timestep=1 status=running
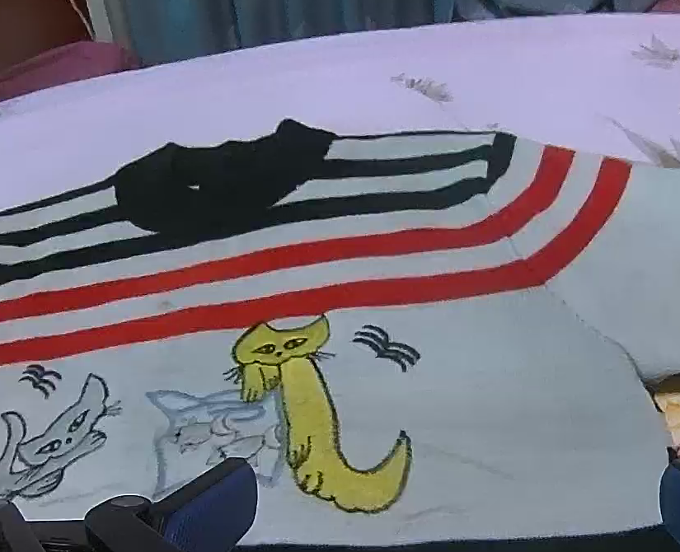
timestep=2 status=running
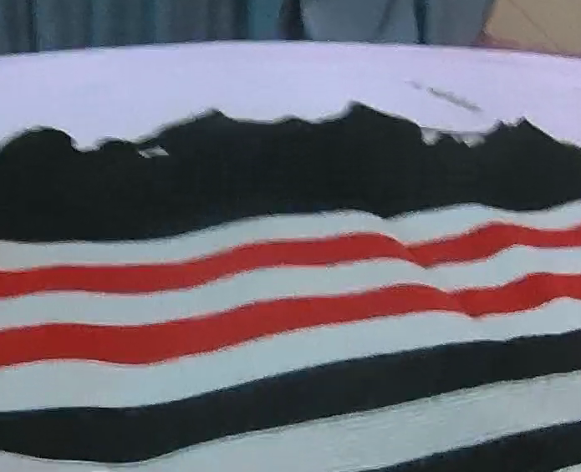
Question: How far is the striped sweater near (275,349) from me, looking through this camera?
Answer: ~19.1 centimeters

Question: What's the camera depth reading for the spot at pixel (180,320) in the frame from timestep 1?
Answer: ~29.4 centimeters

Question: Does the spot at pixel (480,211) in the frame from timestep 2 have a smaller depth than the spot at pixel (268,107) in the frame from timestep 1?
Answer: yes

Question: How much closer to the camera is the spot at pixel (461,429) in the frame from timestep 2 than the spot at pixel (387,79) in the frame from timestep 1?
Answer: 30.2 centimeters

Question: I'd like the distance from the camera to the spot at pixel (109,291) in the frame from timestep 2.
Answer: ~20.6 centimeters

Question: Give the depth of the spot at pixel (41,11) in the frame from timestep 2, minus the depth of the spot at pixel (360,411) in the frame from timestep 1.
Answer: 106.0 centimeters

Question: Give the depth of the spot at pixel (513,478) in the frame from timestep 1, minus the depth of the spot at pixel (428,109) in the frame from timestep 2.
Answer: -17.3 centimeters

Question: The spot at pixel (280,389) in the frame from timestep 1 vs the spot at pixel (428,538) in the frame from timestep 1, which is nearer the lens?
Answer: the spot at pixel (428,538) in the frame from timestep 1

